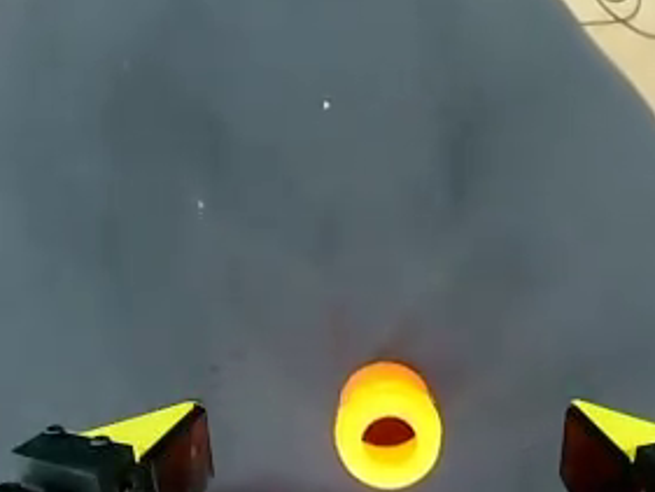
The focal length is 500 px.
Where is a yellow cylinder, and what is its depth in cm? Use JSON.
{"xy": [388, 430], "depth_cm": 12.7}
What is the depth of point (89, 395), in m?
0.160
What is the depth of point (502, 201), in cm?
17.8
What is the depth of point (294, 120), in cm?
18.0
